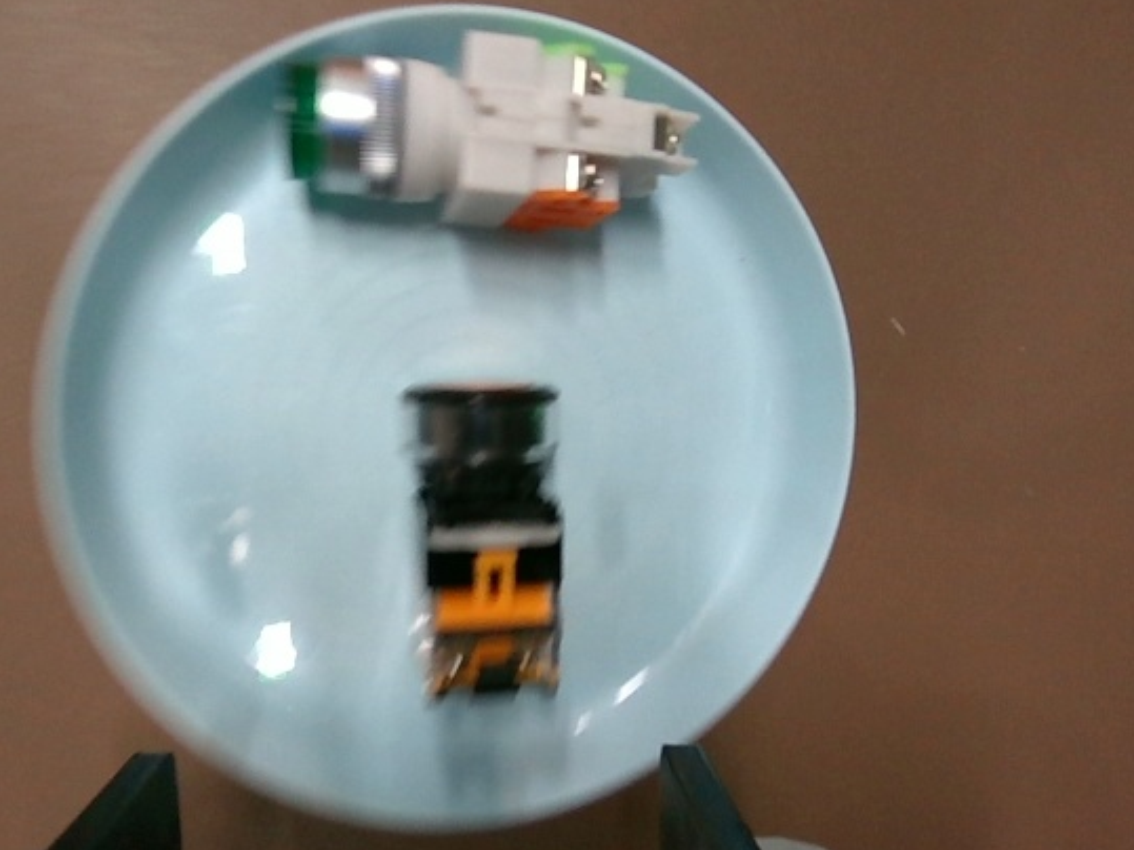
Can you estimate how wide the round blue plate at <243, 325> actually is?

About 0.19 m.

